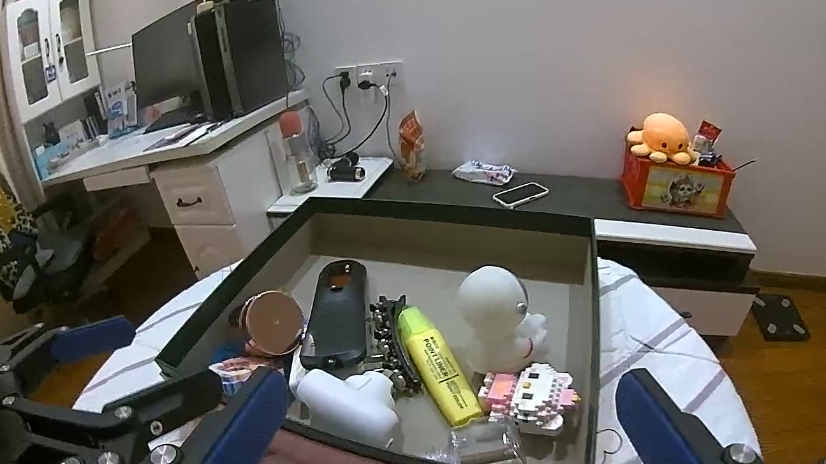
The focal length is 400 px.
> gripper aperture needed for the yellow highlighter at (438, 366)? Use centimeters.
2.6
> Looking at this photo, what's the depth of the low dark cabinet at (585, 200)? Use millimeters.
1108
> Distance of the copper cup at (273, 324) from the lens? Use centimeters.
25.2
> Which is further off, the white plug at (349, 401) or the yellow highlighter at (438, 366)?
yellow highlighter
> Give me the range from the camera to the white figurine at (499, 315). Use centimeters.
23.2
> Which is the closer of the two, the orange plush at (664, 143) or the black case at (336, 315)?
black case
